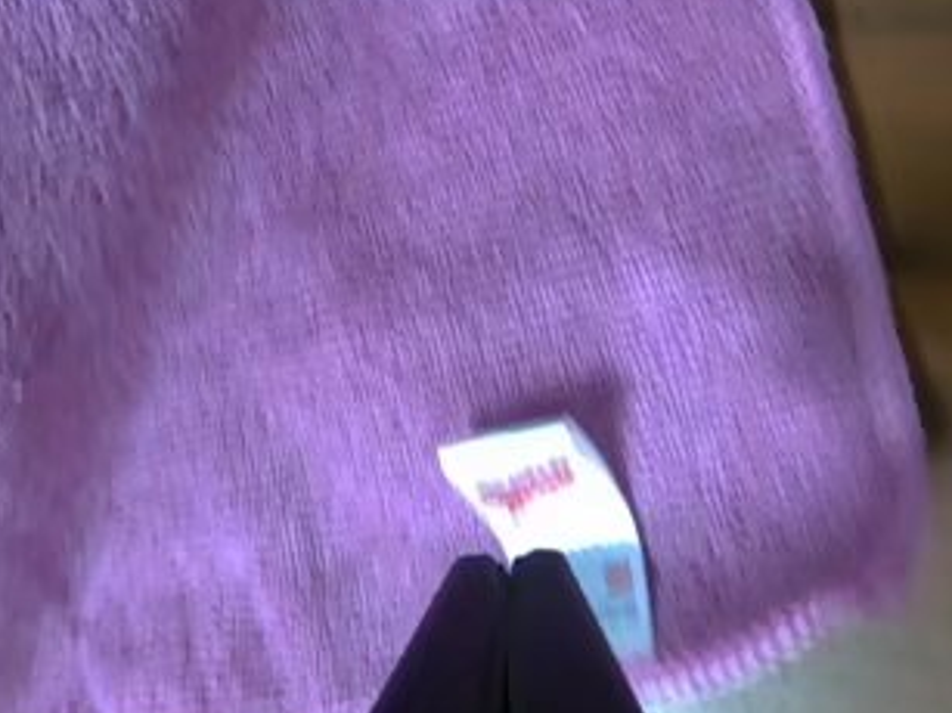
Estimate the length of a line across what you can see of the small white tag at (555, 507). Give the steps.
True size ≈ 3.4 cm
Endpoints: (497, 432), (650, 627)
Size in the image = √((650 - 497)² + (627 - 432)²) = 248 px
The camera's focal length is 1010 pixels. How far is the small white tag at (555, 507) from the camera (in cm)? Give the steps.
Distance = focal length · true size / size in the image = 1010 · 3.4 / 248 = 13.8 cm
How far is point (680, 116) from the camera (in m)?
0.13
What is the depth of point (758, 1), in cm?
12.9
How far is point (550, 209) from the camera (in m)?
0.14
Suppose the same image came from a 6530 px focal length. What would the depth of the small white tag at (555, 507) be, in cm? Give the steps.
Distance = focal length · true size / size in the image = 6530 · 3.4 / 248 = 89.5 cm
